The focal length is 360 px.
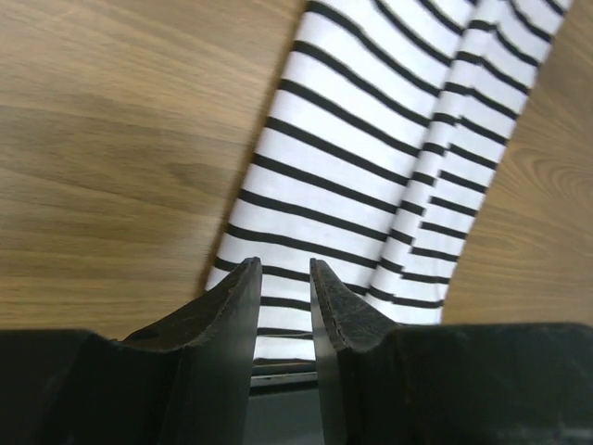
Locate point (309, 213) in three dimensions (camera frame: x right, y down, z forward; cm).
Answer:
(0.6, -0.8, 20.1)

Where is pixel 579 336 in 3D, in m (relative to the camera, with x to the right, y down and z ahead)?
(0.027, 0.010, 0.034)

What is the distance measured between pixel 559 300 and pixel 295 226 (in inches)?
15.37

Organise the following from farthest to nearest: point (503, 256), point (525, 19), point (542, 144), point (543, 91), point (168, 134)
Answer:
point (503, 256) > point (542, 144) > point (543, 91) > point (525, 19) > point (168, 134)

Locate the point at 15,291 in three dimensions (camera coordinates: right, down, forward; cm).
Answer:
(-11.8, 2.7, 14.9)

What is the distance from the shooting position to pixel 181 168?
0.166 meters

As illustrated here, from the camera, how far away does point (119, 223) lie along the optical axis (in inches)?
6.33

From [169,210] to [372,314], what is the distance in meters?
0.117

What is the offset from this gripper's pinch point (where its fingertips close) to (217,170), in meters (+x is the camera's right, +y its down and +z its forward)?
(-0.034, -0.044, 0.025)

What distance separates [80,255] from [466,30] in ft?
0.787

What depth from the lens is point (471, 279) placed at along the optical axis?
0.315 meters

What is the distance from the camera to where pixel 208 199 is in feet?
0.582

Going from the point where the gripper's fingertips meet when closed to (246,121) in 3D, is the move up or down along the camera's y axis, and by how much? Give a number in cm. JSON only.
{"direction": "up", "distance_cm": 6.7}

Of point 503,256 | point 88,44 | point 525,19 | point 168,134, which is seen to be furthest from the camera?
point 503,256

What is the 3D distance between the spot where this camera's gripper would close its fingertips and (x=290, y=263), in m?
0.057

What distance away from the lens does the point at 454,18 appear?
8.17 inches

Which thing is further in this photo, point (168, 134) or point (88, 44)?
point (168, 134)

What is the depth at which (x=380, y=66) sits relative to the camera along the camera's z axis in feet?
0.633

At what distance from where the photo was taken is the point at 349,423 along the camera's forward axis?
0.195ft

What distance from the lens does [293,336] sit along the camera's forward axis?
0.220m

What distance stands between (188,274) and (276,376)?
10.1 cm

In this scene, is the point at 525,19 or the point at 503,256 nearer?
the point at 525,19

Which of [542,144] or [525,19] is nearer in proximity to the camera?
[525,19]

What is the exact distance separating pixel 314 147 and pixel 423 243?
4.62 inches

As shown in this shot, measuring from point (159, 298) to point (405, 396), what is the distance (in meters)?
0.170

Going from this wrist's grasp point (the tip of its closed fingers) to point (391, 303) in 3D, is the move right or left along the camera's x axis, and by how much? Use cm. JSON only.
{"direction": "right", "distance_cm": 6.7}

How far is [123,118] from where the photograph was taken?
0.148m
